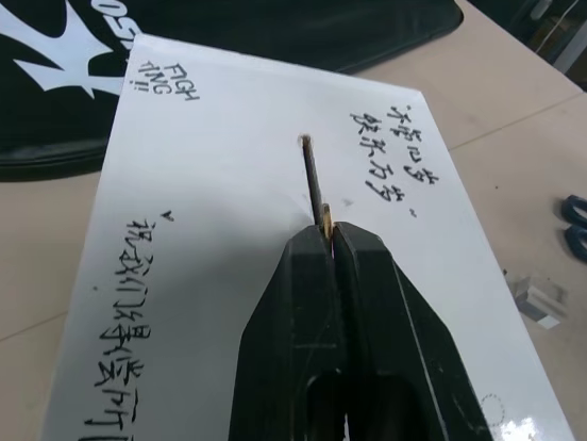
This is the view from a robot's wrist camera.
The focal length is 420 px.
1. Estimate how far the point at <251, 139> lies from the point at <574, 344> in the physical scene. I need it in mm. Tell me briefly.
The Euclidean distance from the point at <574, 344> to the point at <251, 139> measures 312 mm.
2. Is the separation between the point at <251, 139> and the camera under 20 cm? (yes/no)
yes
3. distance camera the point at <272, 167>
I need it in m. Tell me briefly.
Looking through the camera, the point at <272, 167> is about 0.128 m away.
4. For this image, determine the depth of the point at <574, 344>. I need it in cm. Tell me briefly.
The point at <574, 344> has a depth from the camera of 31.3 cm.
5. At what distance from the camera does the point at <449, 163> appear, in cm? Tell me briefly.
The estimated depth of the point at <449, 163> from the camera is 15.8 cm.
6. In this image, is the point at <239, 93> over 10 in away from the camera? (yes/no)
no
